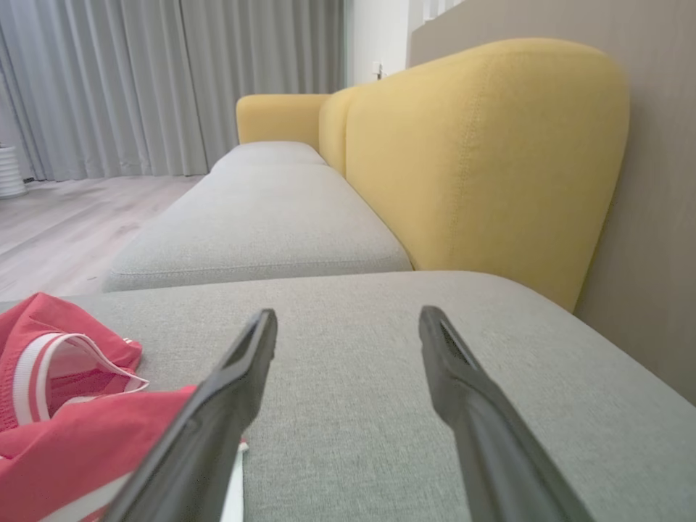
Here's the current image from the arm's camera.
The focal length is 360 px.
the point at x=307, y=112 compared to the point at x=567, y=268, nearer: the point at x=567, y=268
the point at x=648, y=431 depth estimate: 24.3 cm
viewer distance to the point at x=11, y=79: 304.8 cm
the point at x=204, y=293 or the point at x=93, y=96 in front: the point at x=204, y=293
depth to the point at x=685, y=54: 51.2 cm
